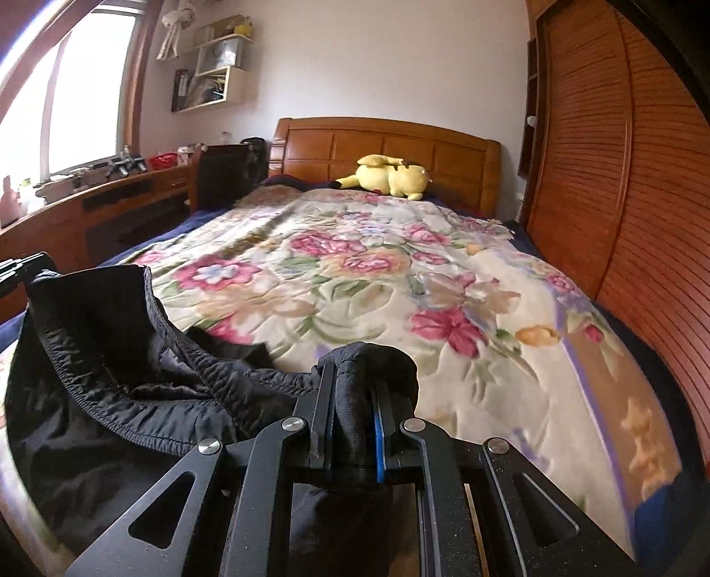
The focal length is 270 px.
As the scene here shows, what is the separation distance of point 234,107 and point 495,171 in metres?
1.802

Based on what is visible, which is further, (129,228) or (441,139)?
(441,139)

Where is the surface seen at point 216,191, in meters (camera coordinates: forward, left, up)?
(1.037, 0.599, 0.478)

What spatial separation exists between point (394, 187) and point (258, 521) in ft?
4.579

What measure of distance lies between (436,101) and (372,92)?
0.392m

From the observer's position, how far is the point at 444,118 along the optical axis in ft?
4.240

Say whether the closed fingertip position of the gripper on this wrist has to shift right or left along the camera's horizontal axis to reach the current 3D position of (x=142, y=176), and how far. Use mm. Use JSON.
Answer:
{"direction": "left", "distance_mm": 1060}

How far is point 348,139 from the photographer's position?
1.428 m

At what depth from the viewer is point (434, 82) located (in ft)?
3.925

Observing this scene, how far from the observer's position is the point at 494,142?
4.120 ft

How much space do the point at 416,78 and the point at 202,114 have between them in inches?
61.07

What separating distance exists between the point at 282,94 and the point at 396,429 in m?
1.983

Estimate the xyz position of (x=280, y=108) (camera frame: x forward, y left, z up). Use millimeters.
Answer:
(1448, 477, 1267)

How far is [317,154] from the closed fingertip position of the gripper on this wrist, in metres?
1.656

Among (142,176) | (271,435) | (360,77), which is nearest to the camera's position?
(271,435)

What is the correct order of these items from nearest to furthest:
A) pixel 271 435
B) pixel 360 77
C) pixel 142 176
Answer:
pixel 271 435 → pixel 142 176 → pixel 360 77

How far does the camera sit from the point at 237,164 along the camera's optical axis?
1090 millimetres

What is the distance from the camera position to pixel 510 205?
1.416m

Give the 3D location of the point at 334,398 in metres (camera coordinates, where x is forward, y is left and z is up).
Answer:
(0.091, 0.006, -0.034)

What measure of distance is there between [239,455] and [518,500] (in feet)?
0.245

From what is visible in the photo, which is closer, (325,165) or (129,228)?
(129,228)

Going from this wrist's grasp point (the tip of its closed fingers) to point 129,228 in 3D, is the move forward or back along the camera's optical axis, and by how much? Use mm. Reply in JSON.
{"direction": "forward", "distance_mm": 876}

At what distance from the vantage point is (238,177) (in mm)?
1145

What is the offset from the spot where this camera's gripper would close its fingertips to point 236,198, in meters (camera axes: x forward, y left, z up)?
(1.060, 0.569, 0.531)

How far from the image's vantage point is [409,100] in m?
1.287

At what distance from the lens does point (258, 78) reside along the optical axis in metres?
1.356

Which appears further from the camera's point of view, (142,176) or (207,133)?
(207,133)
